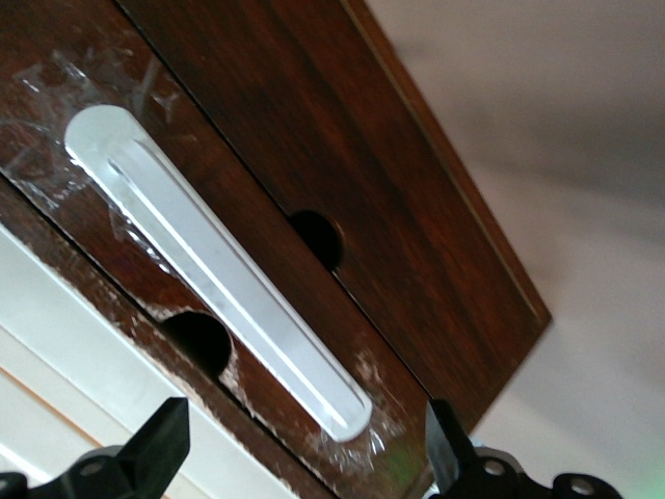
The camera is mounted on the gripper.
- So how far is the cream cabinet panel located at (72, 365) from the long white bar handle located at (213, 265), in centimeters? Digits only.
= 7.7
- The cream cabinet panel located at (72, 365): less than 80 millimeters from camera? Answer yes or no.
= no
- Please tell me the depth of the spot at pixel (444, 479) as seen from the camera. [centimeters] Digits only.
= 12.1
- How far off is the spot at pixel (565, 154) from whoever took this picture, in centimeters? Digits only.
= 21.1
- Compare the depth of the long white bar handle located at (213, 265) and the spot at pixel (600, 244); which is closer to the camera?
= long white bar handle located at (213, 265)
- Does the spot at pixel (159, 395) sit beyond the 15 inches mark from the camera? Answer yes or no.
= no
